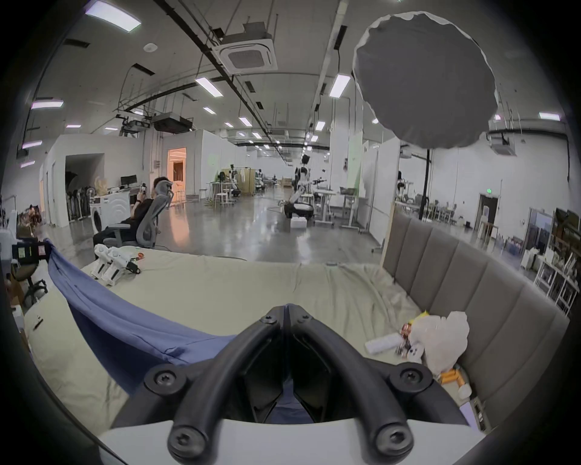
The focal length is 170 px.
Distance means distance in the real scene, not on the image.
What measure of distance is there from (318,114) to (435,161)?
5383 mm

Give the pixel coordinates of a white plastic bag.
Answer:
(441, 336)

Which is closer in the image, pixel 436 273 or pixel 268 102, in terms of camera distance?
pixel 436 273

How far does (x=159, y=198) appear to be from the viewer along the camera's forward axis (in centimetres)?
130.1

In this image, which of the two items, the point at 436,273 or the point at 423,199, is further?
the point at 423,199

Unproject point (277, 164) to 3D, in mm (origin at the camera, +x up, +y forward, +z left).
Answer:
(2893, 6905, 584)

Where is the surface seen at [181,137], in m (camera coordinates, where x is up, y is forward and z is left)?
(3.938, 5.442, 4.509)

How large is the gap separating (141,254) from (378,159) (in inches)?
142.01

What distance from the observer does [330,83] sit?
4.43m

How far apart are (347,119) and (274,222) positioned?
4.50 meters

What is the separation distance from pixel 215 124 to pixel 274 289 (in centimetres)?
813.8

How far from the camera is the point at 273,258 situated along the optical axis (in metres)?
2.11

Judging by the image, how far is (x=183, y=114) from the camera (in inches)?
199.37

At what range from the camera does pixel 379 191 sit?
2765mm

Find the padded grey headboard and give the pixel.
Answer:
(465,283)

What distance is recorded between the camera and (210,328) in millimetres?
491

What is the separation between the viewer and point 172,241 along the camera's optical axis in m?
2.42

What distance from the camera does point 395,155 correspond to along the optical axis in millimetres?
2073

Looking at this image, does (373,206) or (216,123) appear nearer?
(373,206)
